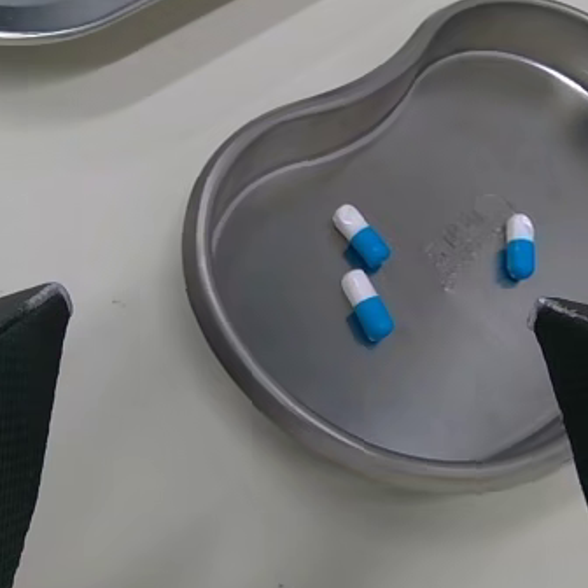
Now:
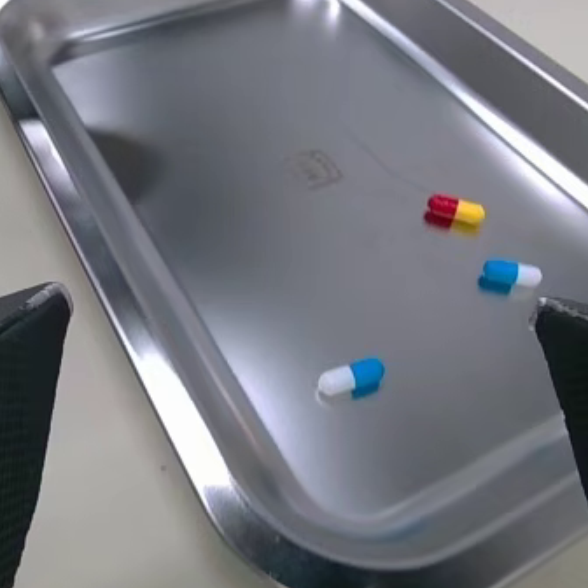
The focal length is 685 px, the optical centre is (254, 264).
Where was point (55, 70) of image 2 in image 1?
out of view
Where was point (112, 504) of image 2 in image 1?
out of view
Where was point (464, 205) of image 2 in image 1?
out of view
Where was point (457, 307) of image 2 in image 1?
out of view
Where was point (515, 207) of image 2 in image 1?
out of view
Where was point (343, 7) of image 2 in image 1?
out of view
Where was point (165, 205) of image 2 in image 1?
out of view
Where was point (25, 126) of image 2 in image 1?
out of view
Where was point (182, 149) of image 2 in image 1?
out of view
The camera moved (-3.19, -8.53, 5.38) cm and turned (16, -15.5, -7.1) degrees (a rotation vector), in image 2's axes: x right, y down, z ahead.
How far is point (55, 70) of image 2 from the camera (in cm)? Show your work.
Same point in image 1: out of view, so can't triangulate
Depth ≈ 30.7 cm
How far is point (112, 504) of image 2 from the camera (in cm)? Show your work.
Same point in image 1: out of view, so can't triangulate
Depth ≈ 18.3 cm
